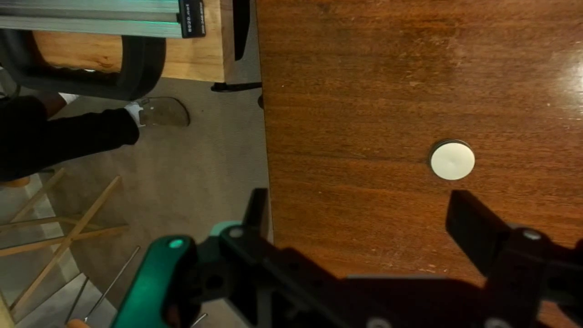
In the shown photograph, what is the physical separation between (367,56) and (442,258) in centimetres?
25.3

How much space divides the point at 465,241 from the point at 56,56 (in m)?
0.526

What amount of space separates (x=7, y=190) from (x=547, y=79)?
2328 millimetres

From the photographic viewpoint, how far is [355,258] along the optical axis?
44.4 cm

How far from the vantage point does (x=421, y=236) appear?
15.77 inches

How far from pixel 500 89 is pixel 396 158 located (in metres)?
0.118

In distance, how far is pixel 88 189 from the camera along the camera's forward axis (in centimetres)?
183.5

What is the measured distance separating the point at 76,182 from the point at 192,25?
73.85 inches

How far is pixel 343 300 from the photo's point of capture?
7.6cm

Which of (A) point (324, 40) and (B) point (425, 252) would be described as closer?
(A) point (324, 40)

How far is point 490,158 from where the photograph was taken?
34.3 cm

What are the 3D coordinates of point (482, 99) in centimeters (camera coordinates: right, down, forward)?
(18.3, -6.5, 32.6)

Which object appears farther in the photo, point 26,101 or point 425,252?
point 26,101

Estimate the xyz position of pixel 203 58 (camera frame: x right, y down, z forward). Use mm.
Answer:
(-103, -121, 380)

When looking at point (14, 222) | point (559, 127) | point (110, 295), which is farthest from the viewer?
point (110, 295)

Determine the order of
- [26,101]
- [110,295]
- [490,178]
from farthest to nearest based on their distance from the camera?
[110,295], [26,101], [490,178]

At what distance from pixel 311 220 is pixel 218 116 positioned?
3.372ft

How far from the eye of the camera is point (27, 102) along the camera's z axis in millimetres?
1041

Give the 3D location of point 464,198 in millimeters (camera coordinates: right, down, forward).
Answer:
(74, 14, 145)

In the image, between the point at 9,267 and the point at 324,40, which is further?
the point at 9,267

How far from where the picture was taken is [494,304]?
7.5cm

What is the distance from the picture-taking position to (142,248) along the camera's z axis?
1.878m

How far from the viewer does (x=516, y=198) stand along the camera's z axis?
1.148ft
